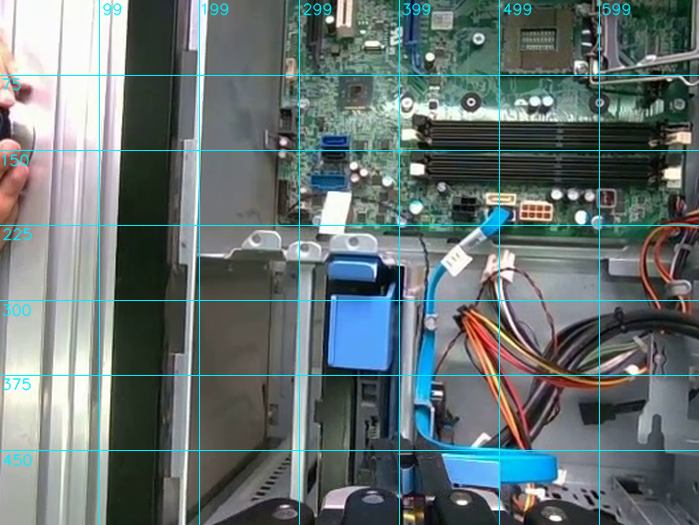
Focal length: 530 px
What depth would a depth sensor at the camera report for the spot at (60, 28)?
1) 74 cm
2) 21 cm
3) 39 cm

3

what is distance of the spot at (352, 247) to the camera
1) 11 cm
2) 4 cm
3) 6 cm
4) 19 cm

4

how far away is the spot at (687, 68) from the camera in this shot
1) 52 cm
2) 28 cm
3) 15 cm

2

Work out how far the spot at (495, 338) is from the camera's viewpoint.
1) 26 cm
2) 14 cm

1

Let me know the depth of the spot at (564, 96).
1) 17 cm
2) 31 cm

2

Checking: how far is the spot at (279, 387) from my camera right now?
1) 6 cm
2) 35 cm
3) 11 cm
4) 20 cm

2

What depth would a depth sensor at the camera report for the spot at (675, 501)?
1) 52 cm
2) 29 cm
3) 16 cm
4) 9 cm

2

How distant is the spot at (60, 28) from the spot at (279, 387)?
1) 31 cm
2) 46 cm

1

